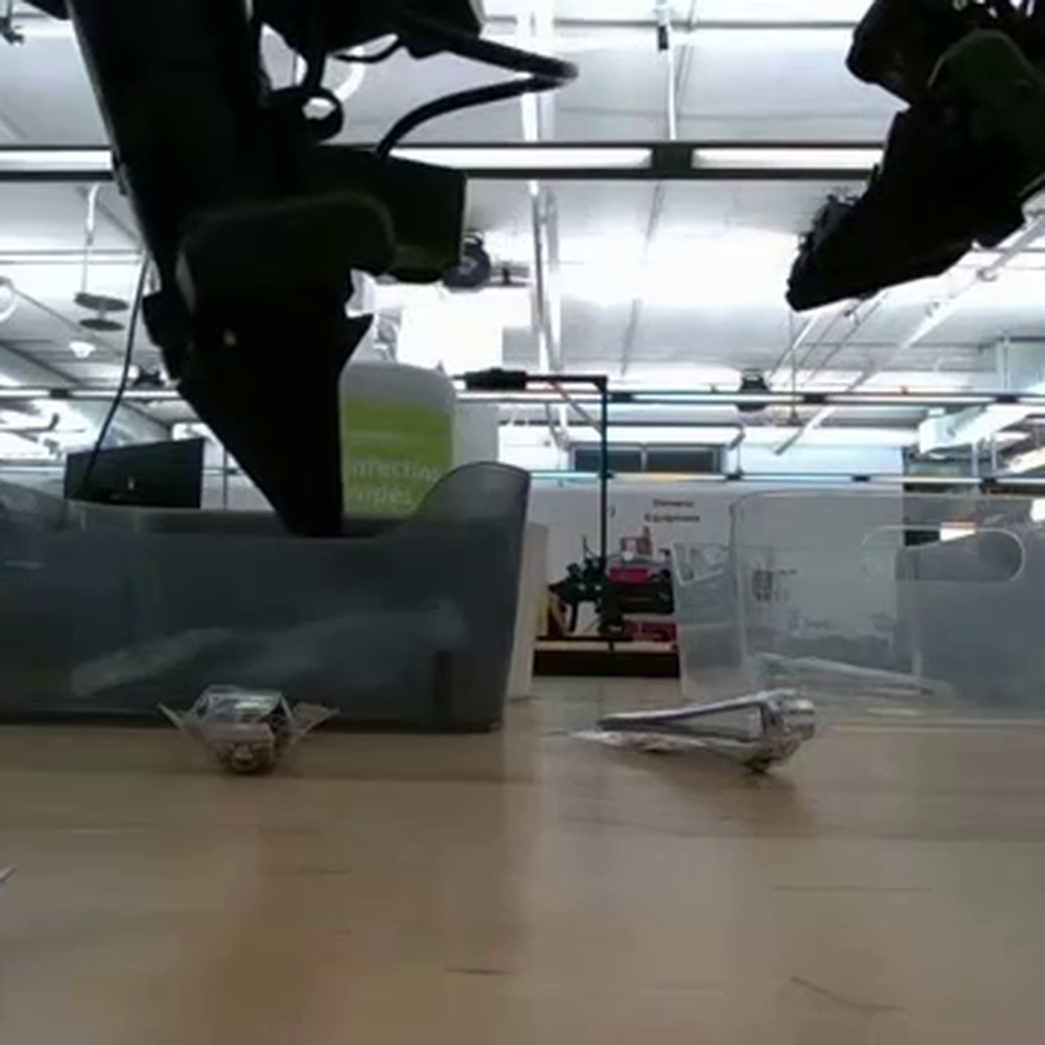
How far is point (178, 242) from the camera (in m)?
0.24
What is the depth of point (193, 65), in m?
0.30
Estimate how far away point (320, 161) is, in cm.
31.2
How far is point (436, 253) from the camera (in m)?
0.35
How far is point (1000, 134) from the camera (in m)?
0.33
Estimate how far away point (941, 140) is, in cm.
37.3
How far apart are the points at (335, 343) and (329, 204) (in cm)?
6.5
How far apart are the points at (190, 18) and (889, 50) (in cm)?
28.9
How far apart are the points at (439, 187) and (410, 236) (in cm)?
2.1
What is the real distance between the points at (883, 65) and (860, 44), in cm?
1.4
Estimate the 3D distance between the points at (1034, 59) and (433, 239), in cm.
21.6
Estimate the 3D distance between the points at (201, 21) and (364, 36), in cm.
5.0
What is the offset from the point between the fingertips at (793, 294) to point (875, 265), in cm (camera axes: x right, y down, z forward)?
2.6, -0.4, -3.2
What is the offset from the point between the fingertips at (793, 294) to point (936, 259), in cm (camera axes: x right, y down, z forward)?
6.8, -1.8, 0.6
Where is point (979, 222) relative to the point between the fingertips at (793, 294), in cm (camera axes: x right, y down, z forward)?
5.6, -1.3, -6.3
